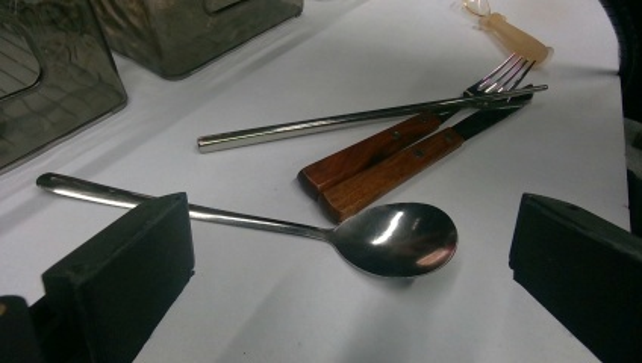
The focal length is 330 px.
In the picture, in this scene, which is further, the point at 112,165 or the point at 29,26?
the point at 112,165

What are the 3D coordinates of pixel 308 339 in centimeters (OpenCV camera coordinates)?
(-0.5, 5.8, 12.0)

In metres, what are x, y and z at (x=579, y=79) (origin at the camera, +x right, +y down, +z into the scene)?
(0.217, -0.086, 0.274)

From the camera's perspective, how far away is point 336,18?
0.976ft

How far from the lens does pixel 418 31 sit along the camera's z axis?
0.300 meters

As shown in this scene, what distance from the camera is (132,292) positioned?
0.217 ft

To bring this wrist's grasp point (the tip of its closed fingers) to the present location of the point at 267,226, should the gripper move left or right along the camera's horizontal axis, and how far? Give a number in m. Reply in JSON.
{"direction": "left", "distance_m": 0.034}

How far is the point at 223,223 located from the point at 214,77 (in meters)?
0.115

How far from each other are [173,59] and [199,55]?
19mm

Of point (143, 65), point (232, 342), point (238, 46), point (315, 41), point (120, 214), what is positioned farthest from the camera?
point (315, 41)

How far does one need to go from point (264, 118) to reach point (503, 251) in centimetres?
14.6

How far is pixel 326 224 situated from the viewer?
0.153 metres

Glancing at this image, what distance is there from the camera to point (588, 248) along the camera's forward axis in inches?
2.48

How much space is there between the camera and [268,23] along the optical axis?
25.9 centimetres

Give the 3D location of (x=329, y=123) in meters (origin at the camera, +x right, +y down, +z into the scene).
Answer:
(0.005, -0.035, 0.194)

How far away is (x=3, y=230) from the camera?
0.134 meters

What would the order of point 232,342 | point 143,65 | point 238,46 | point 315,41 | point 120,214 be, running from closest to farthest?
point 232,342 → point 120,214 → point 143,65 → point 238,46 → point 315,41

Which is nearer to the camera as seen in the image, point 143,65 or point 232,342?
point 232,342

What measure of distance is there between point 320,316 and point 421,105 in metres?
0.149

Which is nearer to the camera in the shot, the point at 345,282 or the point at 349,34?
the point at 345,282

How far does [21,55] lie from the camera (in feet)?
0.448

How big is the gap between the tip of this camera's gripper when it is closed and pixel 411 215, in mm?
39

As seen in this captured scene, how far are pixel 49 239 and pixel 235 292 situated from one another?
0.263ft

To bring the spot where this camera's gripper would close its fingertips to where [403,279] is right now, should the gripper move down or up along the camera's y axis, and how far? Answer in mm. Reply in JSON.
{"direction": "down", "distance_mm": 34}

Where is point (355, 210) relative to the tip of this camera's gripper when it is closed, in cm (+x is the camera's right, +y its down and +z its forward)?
(0.6, 0.6, 3.7)

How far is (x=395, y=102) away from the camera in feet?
0.732

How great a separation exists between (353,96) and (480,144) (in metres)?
0.087
